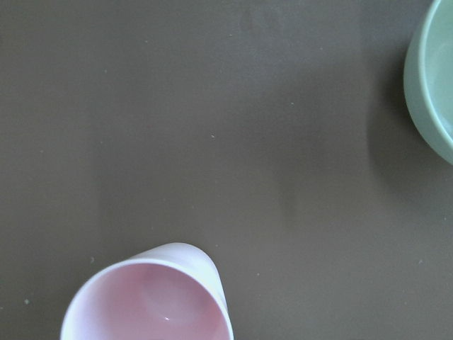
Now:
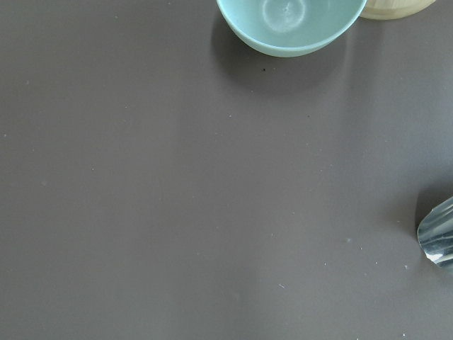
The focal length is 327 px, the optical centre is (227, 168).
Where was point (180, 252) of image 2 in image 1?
out of view
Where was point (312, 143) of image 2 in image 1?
out of view
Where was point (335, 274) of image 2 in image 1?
out of view
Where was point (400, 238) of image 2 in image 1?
out of view
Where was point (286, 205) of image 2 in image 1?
out of view
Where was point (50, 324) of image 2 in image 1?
out of view
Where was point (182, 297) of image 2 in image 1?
out of view
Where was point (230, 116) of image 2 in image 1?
[422, 263]
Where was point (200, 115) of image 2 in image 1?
[377, 269]
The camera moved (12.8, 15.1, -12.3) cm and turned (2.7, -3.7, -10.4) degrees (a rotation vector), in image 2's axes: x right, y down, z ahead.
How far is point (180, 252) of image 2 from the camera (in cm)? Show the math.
Same point in image 1: out of view, so can't triangulate
Estimated depth ≈ 32.8 cm
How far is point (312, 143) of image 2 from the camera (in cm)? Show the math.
Same point in image 1: out of view, so can't triangulate
Estimated depth ≈ 32.4 cm
